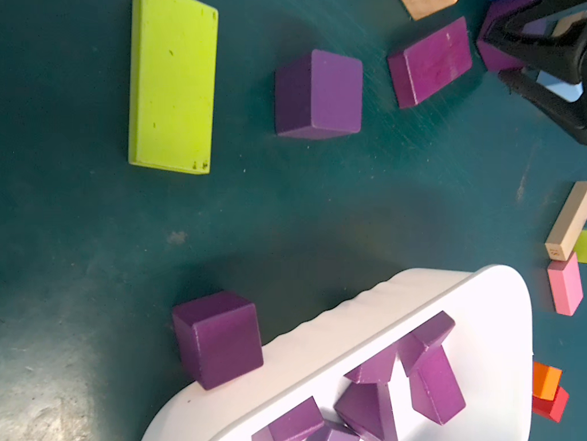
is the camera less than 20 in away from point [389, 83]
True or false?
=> True
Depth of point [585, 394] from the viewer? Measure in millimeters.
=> Looks like 483 mm.
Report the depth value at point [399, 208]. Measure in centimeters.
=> About 25.1 cm.
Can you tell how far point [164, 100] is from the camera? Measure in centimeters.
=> Maybe 14.9 cm.
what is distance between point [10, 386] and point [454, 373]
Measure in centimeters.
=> 26.8 cm or so.
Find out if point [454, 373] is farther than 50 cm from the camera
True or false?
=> False
